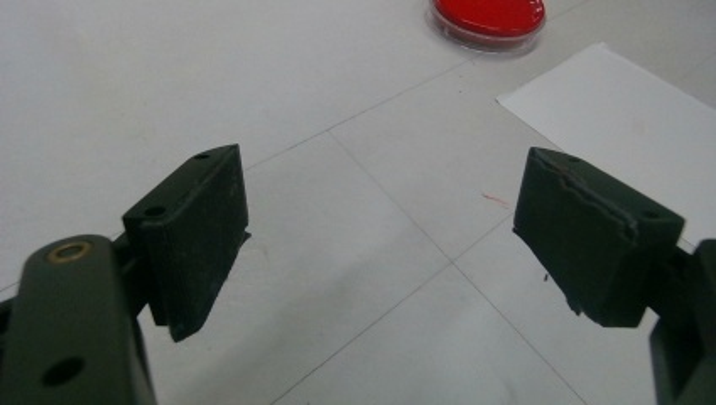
Can you tell me whether the dish @ <492, 19> or the point at <286, 161> is closer to the camera?
[A] the point at <286, 161>
[B] the dish @ <492, 19>
-> A
how far apart the paper @ <627, 118> and the point at <710, 221>
[A] 0.047 meters
[B] 0.070 meters
-> B
distance the dish @ <492, 19> and the point at <313, 232>
[A] 0.024 meters
[B] 0.094 meters
[C] 0.048 meters
[D] 0.187 meters
-> D
